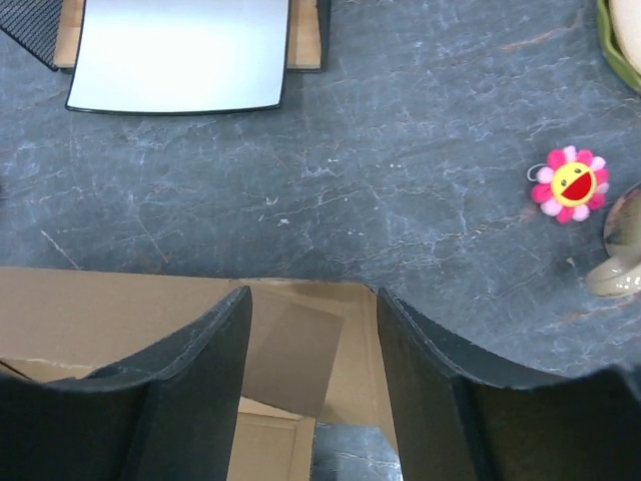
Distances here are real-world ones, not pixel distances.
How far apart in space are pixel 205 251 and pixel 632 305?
0.394 metres

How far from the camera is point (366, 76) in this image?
1.299 feet

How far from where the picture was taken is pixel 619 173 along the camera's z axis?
36.1 centimetres

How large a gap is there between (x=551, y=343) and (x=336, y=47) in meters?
0.352

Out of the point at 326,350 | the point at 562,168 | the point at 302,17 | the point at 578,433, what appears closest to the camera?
the point at 578,433

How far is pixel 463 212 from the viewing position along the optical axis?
368 mm

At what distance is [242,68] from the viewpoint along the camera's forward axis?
1.221 ft

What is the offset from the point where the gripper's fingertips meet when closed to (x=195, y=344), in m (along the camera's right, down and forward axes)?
(-0.027, 0.003, -0.058)

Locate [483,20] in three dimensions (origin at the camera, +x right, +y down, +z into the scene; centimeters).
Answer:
(16.7, -22.5, 39.4)

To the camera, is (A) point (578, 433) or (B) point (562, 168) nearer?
(A) point (578, 433)

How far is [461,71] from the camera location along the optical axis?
15.29 inches

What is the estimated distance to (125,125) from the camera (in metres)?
0.410

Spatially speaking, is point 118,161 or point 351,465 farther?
point 118,161

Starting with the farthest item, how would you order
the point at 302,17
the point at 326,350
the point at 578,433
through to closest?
1. the point at 302,17
2. the point at 326,350
3. the point at 578,433

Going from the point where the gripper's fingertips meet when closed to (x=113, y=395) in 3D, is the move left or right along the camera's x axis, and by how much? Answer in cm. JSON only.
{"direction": "left", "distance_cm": 2.5}

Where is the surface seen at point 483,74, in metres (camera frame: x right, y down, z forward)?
(0.164, -0.166, 0.386)

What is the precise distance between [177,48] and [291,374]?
0.356 m

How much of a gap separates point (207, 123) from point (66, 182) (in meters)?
0.162

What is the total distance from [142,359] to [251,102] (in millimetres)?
319

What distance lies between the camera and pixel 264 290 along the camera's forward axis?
0.186 metres

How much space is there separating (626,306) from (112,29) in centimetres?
55.5

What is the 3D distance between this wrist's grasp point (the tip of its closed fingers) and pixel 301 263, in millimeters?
226

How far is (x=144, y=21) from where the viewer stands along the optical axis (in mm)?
391

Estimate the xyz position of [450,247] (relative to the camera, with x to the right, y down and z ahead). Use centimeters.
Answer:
(12.3, 0.5, 36.5)

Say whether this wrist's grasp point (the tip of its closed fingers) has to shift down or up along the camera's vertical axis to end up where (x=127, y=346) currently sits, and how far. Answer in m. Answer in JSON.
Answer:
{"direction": "down", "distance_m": 0.026}

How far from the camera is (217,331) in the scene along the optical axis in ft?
0.333

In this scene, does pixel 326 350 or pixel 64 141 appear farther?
pixel 64 141
